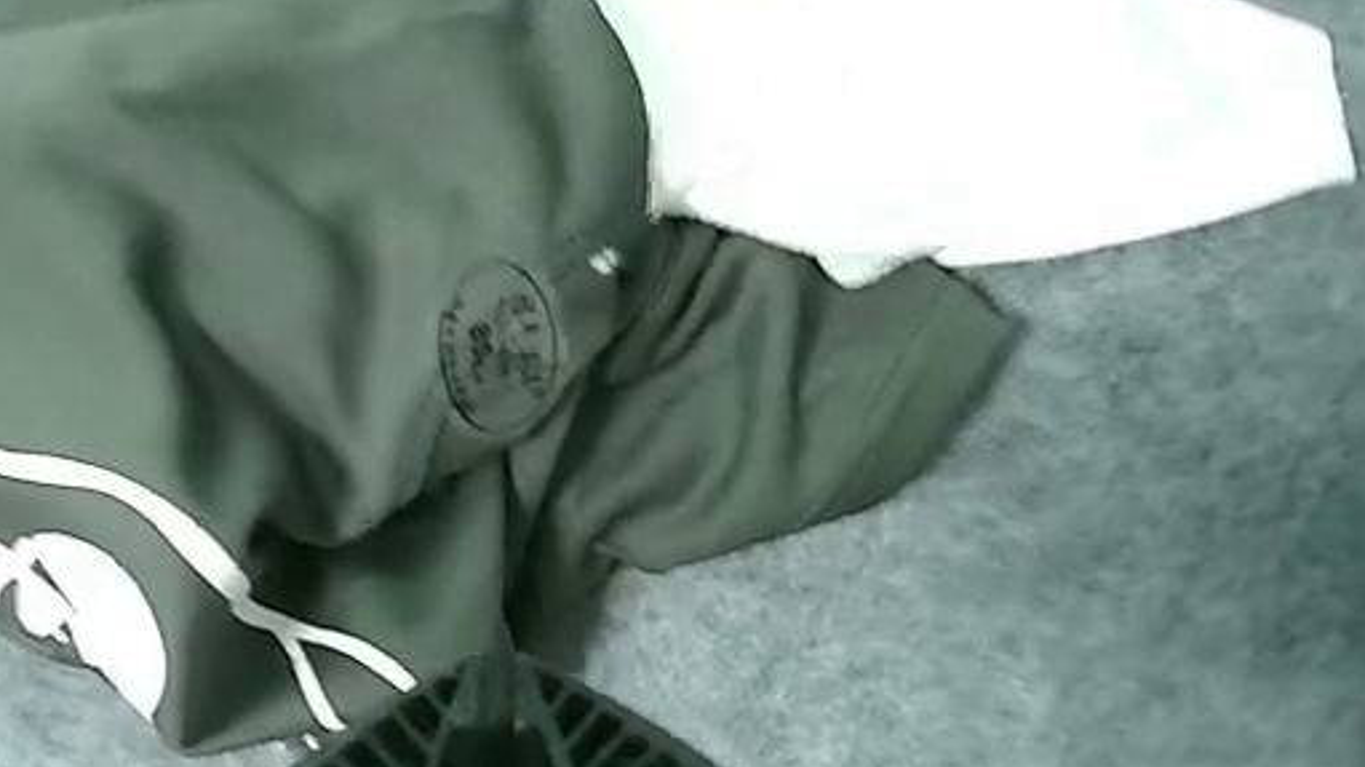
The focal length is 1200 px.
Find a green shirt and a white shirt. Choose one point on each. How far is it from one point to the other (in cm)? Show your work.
Green shirt: pixel (236, 292), depth ≈ 21.5 cm
White shirt: pixel (906, 57), depth ≈ 23.5 cm
Difference across the image ≈ 13.4 cm
Depth difference = 23.5 - 21.5 = 2.0 cm
Total distance = √(difference across the image² + depth difference²) = √(13.4² + 2.0²) = 13.5 cm
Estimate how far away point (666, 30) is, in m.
0.23
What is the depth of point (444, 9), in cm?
22.1
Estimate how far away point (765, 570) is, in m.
0.26
